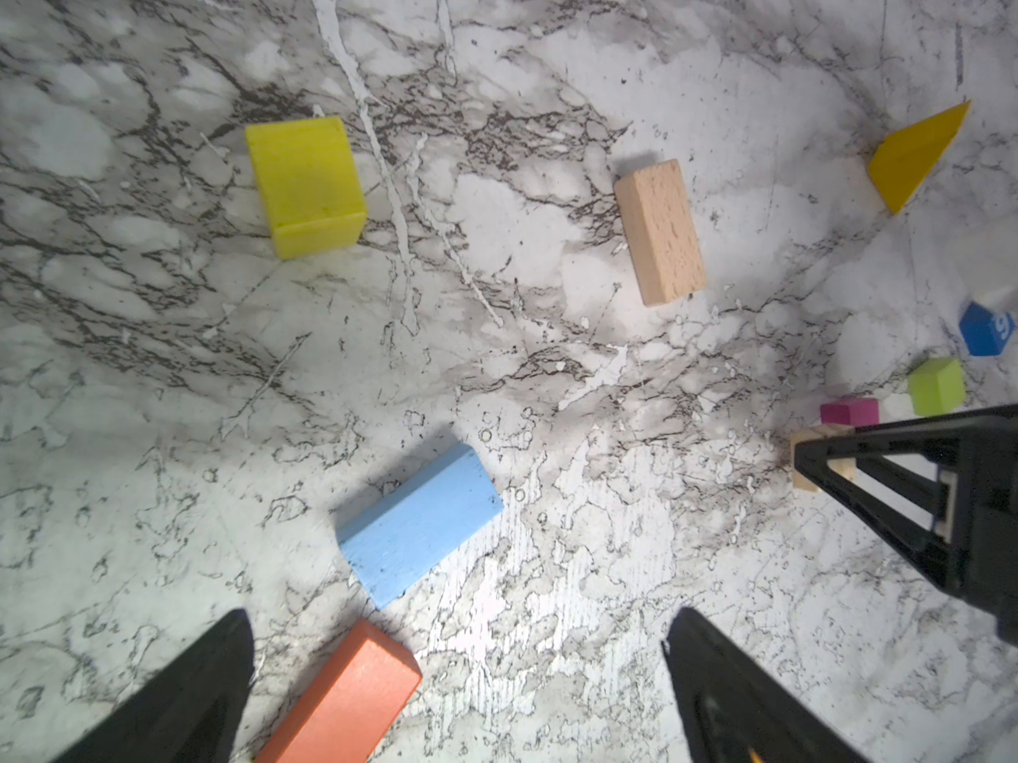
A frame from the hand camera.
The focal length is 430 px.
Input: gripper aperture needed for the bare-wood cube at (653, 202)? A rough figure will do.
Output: A gripper closing on the bare-wood cube at (653, 202) needs an opening of about 3 centimetres.
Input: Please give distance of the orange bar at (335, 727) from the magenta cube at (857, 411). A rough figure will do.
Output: The actual distance between the orange bar at (335, 727) and the magenta cube at (857, 411) is close to 31 centimetres.
